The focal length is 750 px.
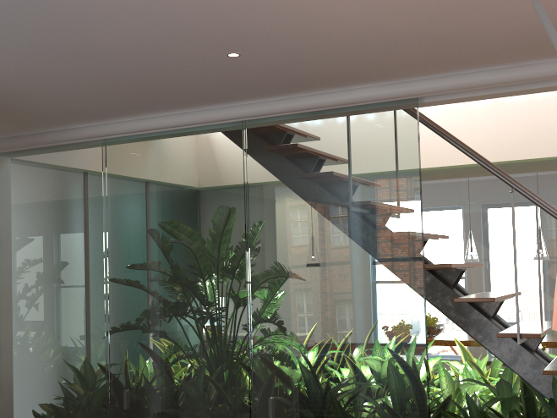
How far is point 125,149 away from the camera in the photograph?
13.8 feet

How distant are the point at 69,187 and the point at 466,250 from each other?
9.95 feet

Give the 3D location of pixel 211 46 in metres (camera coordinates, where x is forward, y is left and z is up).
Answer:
(2.82, 0.25, 0.60)

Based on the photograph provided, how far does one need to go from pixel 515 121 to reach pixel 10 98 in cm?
359

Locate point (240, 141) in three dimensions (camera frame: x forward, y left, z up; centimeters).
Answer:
(387, 19, 34)

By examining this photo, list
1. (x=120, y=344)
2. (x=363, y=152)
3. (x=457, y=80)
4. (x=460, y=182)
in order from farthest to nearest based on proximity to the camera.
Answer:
1. (x=460, y=182)
2. (x=120, y=344)
3. (x=363, y=152)
4. (x=457, y=80)

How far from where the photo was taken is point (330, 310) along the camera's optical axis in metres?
3.59

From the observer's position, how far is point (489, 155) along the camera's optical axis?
559cm

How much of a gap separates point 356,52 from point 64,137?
2032 mm

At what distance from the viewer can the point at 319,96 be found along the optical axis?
3571mm

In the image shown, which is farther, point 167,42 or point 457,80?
point 457,80

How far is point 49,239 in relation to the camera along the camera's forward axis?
4464 mm

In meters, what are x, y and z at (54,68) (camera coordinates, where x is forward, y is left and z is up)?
(3.06, 0.90, 0.57)

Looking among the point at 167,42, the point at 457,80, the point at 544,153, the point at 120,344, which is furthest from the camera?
the point at 544,153

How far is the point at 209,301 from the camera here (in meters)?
3.90

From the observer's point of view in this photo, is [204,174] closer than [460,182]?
Yes

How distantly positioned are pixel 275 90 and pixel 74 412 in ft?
7.26

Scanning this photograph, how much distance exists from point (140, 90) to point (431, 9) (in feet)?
4.96

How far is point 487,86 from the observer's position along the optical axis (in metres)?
3.28

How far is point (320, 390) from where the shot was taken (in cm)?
358

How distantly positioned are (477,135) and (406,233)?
2.47 metres

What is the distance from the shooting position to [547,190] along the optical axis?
552 cm

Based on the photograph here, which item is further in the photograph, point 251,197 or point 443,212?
point 443,212
